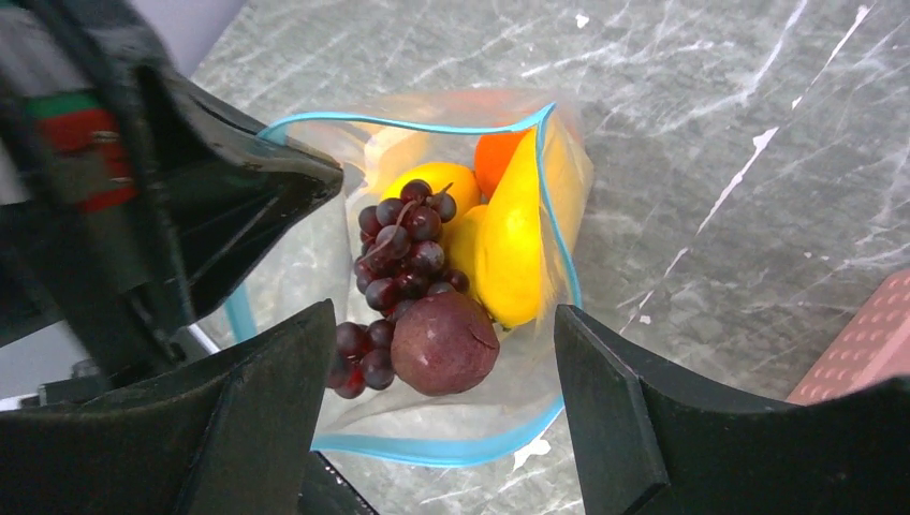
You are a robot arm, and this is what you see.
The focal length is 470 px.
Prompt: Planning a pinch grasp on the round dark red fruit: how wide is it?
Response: Roughly 5.9 centimetres

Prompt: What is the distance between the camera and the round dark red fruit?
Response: Roughly 24.0 centimetres

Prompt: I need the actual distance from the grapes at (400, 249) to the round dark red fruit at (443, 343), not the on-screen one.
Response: Roughly 6.2 centimetres

